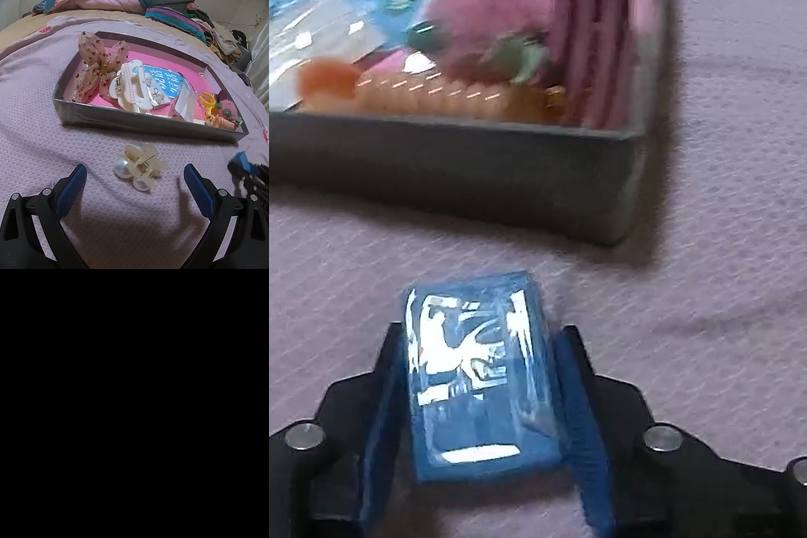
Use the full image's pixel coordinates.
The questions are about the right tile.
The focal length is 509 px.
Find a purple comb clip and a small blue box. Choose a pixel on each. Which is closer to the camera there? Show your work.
Purple comb clip: pixel (590, 36), depth ≈ 16.6 cm
Small blue box: pixel (478, 376), depth ≈ 10.0 cm
Comparison: 10.0 < 16.6
Answer: small blue box
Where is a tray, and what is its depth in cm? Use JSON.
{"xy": [355, 161], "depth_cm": 13.6}
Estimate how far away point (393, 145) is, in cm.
12.6
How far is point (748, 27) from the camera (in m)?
0.19
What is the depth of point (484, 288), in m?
0.11
